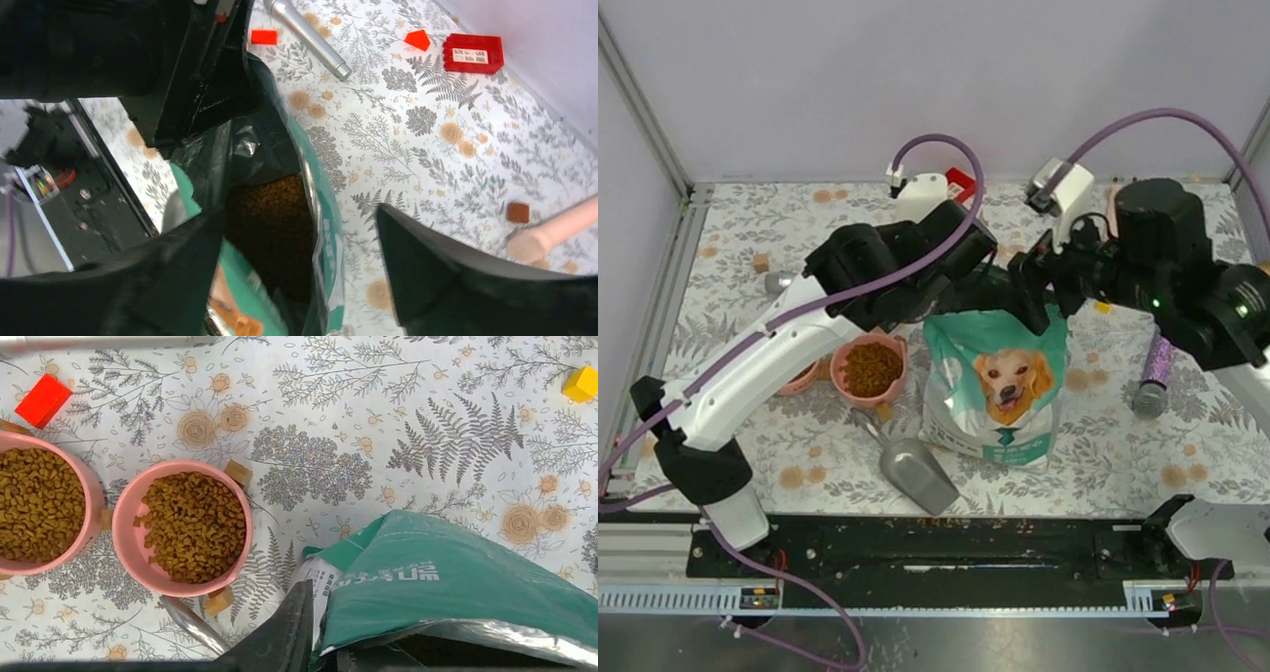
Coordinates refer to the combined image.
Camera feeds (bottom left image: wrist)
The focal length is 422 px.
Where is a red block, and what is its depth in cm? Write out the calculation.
Position in the image: (43, 399)
Edge pixels: (26, 421), (59, 382)
Apparent size = √((59 − 26)² + (421 − 382)²) = 51 px
Physical size ≈ 5.1 cm
Distance from the camera = focal length × physical size / apparent size = 422 × 5.1 / 51 = 42.2 cm
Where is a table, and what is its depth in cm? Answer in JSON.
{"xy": [459, 358], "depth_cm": 45.9}
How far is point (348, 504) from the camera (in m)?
0.453
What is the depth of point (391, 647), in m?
0.089
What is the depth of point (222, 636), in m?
0.446
